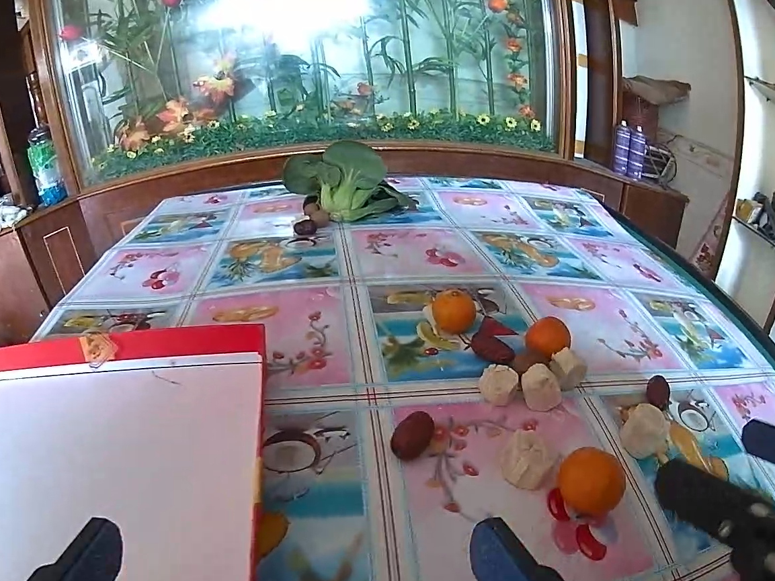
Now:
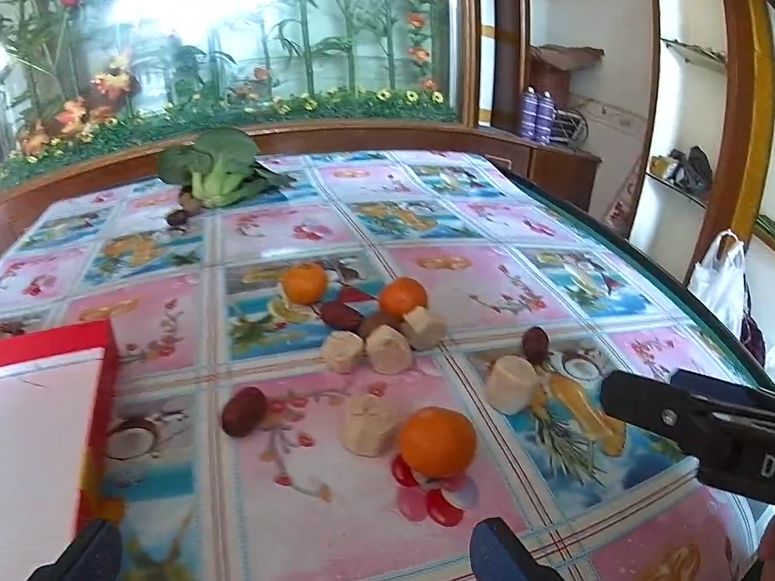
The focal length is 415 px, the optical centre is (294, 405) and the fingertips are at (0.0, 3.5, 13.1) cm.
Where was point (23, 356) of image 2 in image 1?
[159, 350]
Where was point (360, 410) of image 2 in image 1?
[526, 446]
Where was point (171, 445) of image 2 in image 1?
[335, 463]
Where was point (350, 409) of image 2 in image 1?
[517, 444]
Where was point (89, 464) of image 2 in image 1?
[260, 474]
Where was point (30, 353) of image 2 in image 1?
[168, 349]
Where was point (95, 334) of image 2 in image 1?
[247, 337]
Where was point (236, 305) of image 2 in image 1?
[384, 325]
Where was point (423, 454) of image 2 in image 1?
[585, 493]
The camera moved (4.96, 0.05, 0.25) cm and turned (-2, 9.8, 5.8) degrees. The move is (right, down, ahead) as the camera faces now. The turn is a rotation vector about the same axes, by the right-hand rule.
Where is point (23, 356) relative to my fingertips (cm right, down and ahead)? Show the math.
In image 1: (159, 350)
Lens distortion: too large to triangulate
Depth by eye ≈ 23.9 cm
Right of the camera ≈ -18.6 cm
Down from the camera ≈ -3.4 cm
From the fingertips = (right, down, depth) - fingertips = (-18.6, -3.4, 23.9) - (0.0, 3.5, 13.1) = (-18.6, -6.9, 10.8) cm
If I closed now, would that point be between the fingertips? no
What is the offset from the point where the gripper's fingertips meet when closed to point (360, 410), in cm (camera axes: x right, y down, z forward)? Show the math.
In image 1: (526, 446)
Lens distortion: too large to triangulate
Depth by eye ≈ 18.9 cm
Right of the camera = (x - centre x) * depth / focal length = (360 - 294) * 18.9 / 415 = 3.0 cm
Down from the camera = (y - centre y) * depth / focal length = (410 - 405) * 18.9 / 415 = 0.2 cm
From the fingertips = (right, down, depth) - fingertips = (3.0, 0.2, 18.9) - (0.0, 3.5, 13.1) = (3.0, -3.3, 5.8) cm
If I closed now, would that point be between the fingertips? no
